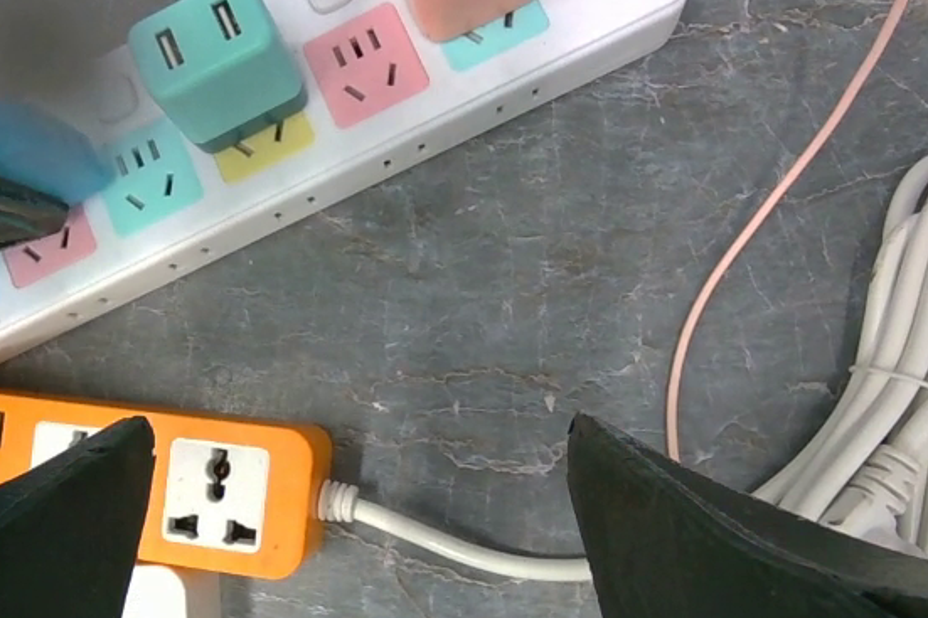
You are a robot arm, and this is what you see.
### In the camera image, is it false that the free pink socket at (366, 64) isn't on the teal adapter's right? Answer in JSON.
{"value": "yes"}

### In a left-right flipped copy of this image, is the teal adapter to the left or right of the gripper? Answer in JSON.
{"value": "right"}

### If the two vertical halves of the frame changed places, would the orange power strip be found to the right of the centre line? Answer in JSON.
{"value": "yes"}

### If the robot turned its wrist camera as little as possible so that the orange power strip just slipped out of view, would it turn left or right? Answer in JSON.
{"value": "right"}

